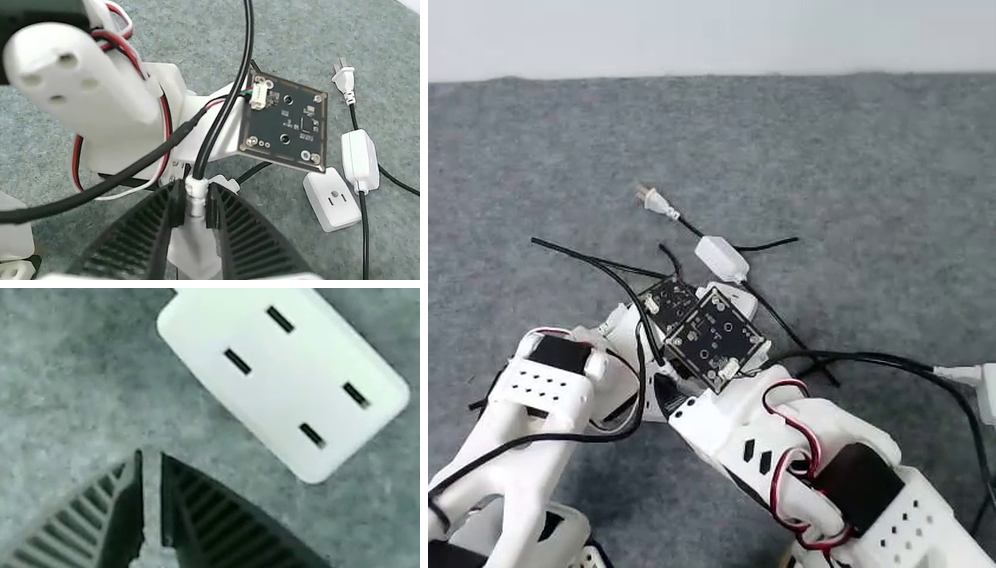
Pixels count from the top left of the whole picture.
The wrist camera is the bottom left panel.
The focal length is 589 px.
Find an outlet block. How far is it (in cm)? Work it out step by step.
Location: (284, 358)
Edge pixels: (218, 399), (321, 296)
Size in the image = √((321 − 218)² + (399 − 296)²) = 146 px
Real size ≈ 3.0 cm
Depth = focal length × real size / size in the image = 589 × 3.0 / 146 = 12.1 cm
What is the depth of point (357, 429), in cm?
12.1
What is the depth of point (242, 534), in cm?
9.9
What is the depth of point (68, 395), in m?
0.147
